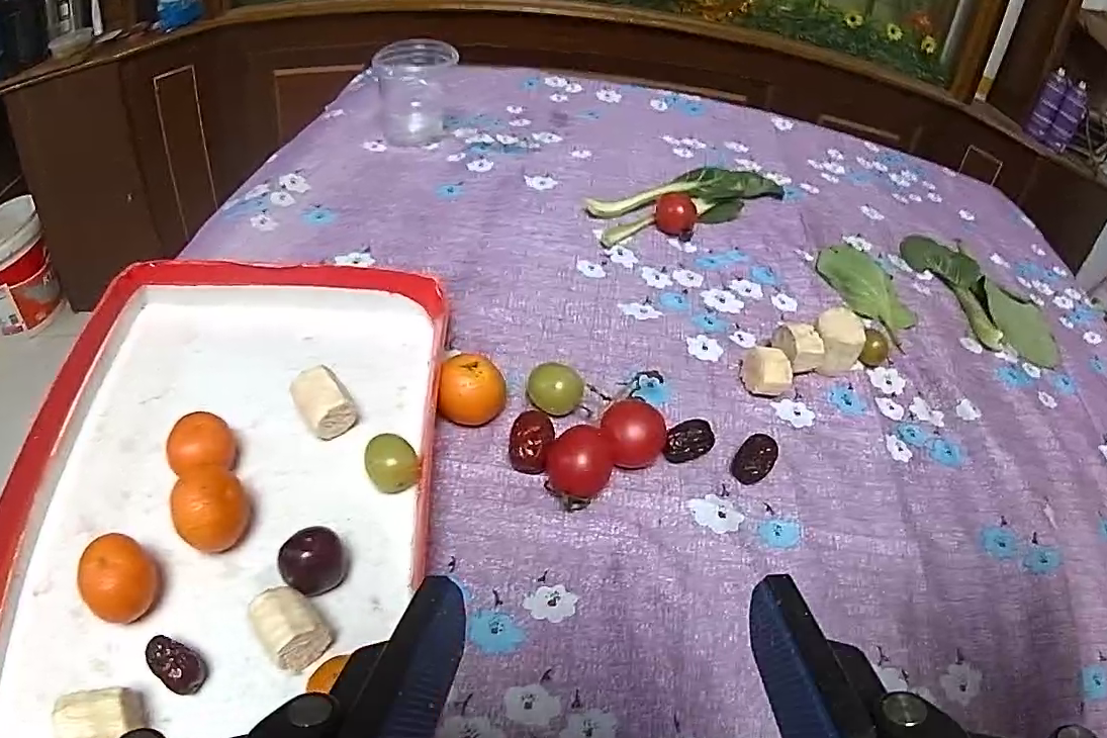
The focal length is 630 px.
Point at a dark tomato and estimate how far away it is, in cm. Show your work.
Position in the image: (634, 425)
Opposite edges: (621, 400), (649, 464)
Size in the image = √((649 − 621)² + (464 − 400)²) = 70 px
True size ≈ 3.3 cm
Distance = focal length × true size / size in the image = 630 × 3.3 / 70 = 29.7 cm
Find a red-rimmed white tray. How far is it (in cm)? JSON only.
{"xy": [179, 338], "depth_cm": 29.6}
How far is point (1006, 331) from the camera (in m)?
0.457
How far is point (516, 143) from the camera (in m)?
0.529
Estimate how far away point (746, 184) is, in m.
0.505
